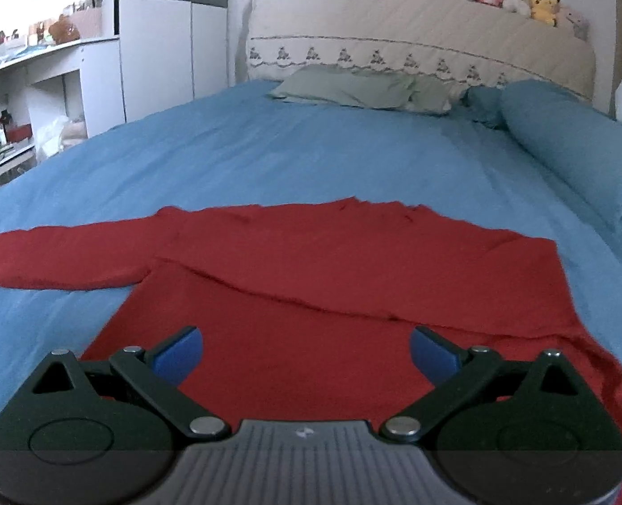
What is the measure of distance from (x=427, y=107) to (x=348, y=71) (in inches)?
16.27

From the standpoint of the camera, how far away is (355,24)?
1272 mm

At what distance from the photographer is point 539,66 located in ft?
3.670

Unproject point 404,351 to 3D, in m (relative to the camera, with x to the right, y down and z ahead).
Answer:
(0.076, 0.080, 0.256)

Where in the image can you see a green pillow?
(357, 89)

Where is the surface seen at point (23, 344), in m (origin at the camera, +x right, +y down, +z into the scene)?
(-0.285, 0.089, 0.228)

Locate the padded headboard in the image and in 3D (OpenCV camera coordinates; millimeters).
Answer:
[411, 34], at (463, -1000, 1232)

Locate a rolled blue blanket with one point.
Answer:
(567, 131)

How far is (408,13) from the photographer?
1.200 meters

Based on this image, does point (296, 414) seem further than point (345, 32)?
No

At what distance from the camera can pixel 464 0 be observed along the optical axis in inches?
44.05

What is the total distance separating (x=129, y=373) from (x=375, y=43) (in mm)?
1602

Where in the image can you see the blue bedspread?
[299, 144]

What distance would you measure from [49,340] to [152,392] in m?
0.280

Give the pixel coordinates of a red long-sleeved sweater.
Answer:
[344, 279]

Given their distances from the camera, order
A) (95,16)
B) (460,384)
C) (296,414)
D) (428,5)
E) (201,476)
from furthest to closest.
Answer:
(428,5) > (95,16) > (296,414) > (460,384) > (201,476)

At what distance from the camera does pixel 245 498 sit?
3.9cm

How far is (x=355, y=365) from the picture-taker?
24.3 cm

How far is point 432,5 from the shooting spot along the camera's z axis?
3.800 ft

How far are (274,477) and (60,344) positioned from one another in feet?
1.002

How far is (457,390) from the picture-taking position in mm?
70

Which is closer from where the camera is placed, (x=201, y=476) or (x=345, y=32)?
(x=201, y=476)
